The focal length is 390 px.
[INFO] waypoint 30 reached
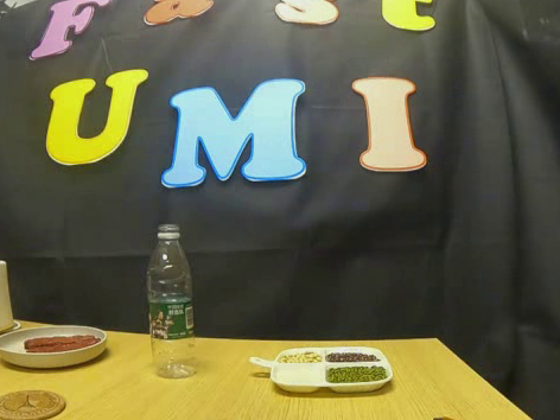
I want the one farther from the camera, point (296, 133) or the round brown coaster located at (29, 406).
Point (296, 133)

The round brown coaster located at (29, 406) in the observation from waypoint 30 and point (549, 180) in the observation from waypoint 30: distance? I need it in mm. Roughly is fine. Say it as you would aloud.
Nine hundred seventy-five millimetres

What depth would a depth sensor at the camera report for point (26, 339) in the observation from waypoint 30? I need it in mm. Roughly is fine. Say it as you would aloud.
Five hundred seventy-three millimetres

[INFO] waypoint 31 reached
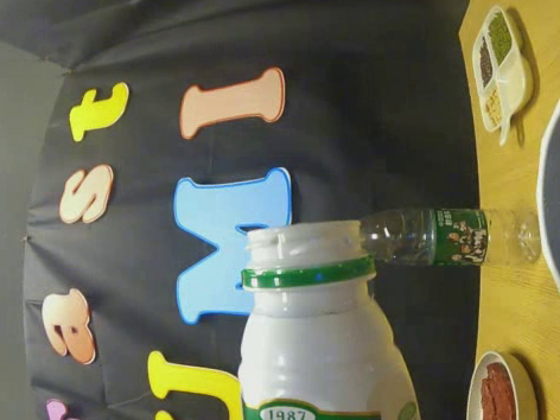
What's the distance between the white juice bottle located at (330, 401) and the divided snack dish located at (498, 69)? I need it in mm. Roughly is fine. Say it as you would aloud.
Five hundred twenty-four millimetres

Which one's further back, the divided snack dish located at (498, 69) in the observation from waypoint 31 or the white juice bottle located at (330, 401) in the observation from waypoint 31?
The divided snack dish

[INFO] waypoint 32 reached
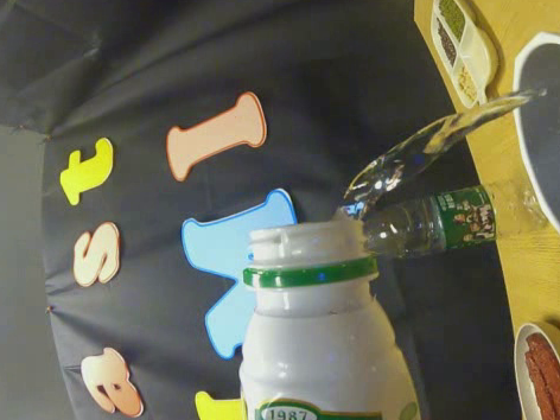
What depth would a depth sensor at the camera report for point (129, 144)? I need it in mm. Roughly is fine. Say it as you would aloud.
One thousand nineteen millimetres

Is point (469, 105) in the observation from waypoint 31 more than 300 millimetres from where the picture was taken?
Yes

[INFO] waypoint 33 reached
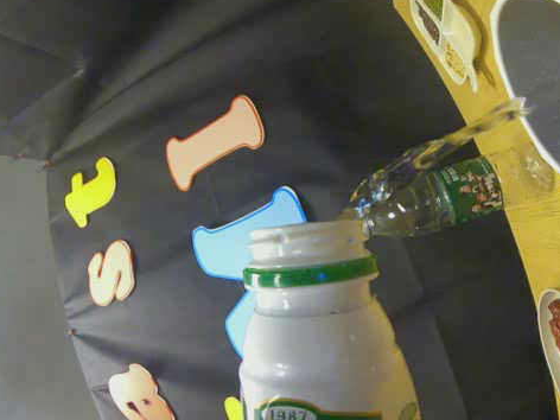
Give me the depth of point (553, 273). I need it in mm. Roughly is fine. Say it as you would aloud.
Four hundred thirty-six millimetres

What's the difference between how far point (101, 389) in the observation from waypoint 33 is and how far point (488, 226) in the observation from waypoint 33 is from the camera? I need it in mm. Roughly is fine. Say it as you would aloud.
Three hundred eighty-one millimetres

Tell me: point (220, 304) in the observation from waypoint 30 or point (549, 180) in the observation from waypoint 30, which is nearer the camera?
Point (549, 180) in the observation from waypoint 30

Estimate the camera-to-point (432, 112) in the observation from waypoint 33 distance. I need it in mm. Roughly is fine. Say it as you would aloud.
Seven hundred twenty-four millimetres

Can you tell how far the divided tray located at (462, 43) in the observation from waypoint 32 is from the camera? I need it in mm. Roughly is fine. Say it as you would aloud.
Four hundred twenty-six millimetres

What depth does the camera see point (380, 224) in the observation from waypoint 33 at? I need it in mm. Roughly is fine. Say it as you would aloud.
Three hundred ninety-one millimetres

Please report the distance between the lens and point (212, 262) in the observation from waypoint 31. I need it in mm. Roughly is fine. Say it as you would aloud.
Eight hundred forty-seven millimetres

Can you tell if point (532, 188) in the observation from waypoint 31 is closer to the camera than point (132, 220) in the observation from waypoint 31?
Yes

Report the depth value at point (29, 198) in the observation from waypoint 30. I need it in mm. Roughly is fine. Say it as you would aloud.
Nine hundred thirty-five millimetres

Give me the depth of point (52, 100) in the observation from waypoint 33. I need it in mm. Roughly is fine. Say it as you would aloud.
Eight hundred eighty-seven millimetres

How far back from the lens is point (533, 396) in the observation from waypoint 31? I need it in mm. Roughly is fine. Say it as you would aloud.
Two hundred ninety-one millimetres

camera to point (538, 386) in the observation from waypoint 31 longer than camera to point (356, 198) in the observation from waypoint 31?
No

